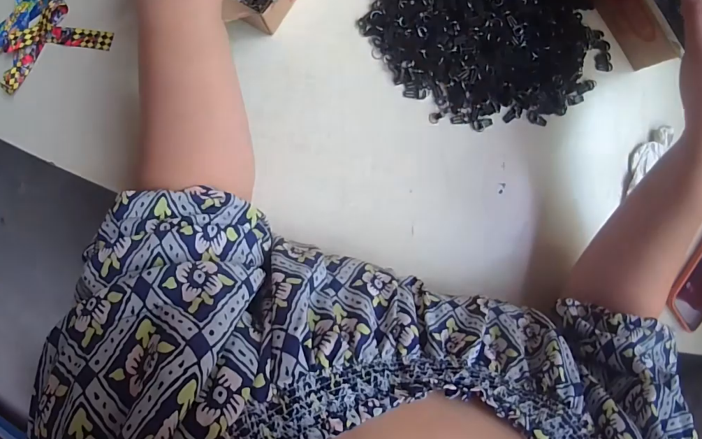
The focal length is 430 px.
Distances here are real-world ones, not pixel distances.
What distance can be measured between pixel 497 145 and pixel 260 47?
246 mm

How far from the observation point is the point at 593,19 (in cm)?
36.6

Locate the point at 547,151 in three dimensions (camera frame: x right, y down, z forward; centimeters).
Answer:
(19.4, -6.1, 38.8)

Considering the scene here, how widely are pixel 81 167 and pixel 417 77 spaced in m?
0.35

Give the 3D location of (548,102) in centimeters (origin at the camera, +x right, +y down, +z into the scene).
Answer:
(19.3, -10.7, 37.5)

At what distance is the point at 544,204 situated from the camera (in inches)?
15.50

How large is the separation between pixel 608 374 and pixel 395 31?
33.9 cm

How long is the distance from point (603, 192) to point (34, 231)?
1.47 m

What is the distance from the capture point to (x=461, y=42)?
0.36 metres

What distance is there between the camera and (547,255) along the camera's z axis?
1.305ft

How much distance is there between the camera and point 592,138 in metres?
0.38

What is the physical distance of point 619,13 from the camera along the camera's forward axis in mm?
334

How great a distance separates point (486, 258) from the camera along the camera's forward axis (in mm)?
397

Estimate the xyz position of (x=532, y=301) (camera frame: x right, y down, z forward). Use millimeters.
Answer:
(181, 86, 401)

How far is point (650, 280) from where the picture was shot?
0.28m

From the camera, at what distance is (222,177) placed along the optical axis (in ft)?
0.96
